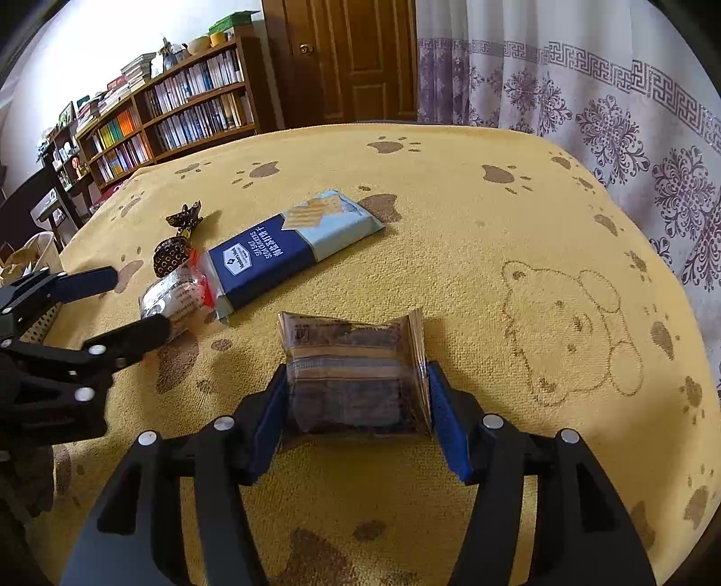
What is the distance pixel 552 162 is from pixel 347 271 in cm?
31.1

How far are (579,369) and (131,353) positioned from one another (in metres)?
0.224

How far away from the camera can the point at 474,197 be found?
0.693ft

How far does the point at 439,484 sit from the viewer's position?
90mm

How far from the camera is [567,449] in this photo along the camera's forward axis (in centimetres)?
5.2

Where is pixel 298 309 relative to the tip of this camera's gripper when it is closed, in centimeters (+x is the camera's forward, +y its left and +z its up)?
(2.5, 3.4, 3.0)

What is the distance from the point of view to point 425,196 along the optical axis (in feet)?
0.710

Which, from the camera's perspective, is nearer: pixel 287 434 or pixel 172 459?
pixel 172 459

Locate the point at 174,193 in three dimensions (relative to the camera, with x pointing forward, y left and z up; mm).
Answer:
(290, 243, 137)

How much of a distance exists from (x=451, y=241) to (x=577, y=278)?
0.317 feet

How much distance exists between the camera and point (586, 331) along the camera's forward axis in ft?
0.399

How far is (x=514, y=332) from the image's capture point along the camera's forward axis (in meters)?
0.129

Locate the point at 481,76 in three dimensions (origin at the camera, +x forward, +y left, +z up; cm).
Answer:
(60.5, -39.3, 70.3)

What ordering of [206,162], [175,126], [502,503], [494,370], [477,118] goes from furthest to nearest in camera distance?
[175,126], [477,118], [206,162], [494,370], [502,503]

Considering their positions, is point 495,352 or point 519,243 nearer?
point 495,352

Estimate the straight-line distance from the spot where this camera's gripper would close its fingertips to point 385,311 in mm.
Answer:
37

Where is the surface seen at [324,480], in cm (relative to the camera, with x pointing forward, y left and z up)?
(9.6, 1.4, -7.6)

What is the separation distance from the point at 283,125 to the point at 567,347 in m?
1.714

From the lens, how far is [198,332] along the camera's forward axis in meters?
0.151

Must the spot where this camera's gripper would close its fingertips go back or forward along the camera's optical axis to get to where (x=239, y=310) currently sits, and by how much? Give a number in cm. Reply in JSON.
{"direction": "forward", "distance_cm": 3.0}

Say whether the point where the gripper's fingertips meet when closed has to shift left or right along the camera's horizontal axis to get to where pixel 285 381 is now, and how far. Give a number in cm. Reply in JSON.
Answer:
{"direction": "left", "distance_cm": 2.9}

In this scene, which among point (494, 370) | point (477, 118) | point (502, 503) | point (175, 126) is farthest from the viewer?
point (175, 126)

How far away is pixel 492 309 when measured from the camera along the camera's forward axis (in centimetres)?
14.1

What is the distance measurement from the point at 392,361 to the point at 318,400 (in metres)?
0.034

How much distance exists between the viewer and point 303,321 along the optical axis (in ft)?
0.392

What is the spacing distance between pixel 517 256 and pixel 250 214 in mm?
218
